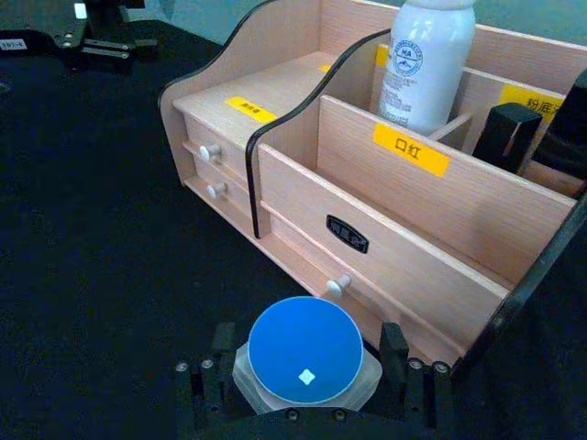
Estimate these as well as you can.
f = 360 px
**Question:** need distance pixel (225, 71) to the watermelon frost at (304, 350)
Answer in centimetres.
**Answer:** Roughly 24.7 centimetres.

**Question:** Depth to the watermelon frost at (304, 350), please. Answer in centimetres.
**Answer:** Roughly 16.6 centimetres.

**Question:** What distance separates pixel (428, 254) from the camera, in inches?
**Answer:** Roughly 6.4 inches.

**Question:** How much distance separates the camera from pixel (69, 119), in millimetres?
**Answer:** Roughly 444 millimetres.

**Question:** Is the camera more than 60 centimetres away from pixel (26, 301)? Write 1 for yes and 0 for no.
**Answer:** 0

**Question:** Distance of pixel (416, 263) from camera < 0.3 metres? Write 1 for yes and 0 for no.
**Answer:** 1

